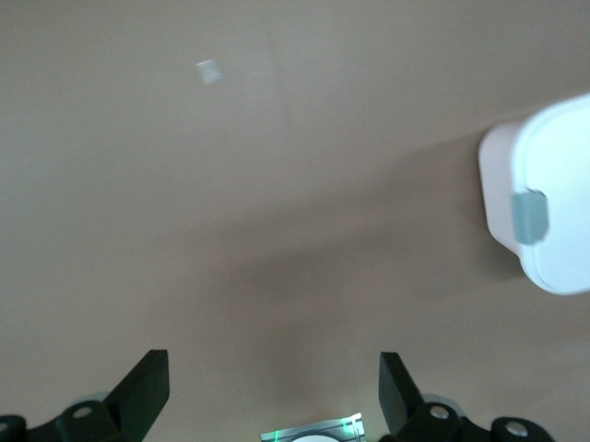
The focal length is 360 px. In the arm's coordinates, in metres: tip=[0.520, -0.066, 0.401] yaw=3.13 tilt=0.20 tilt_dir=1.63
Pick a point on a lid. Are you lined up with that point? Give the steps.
Lid: at (551, 145)
Where the gripper would land: (287, 190)
Error right in the image ≈ 0.303 m
Error up in the image ≈ 0.077 m
Image right, in the arm's axes = (cos(yaw), sin(yaw)) = (cos(3.13), sin(3.13)) = (-1.000, 0.012)
Image up, in the arm's axes = (-sin(yaw), cos(yaw)) = (-0.012, -1.000)
Move = error right · image right + error up · image up = 0.303 · (-1.000, 0.012) + 0.077 · (-0.012, -1.000) = (-0.304, -0.073) m
Goal = tip + move = (0.520, -0.066) + (-0.304, -0.073) = (0.216, -0.139) m
Distance to move = √((-0.304)² + (-0.073)²) = 0.313 m
Lined up (within 0.02 m)? 0.313 ≥ 0.02, so no
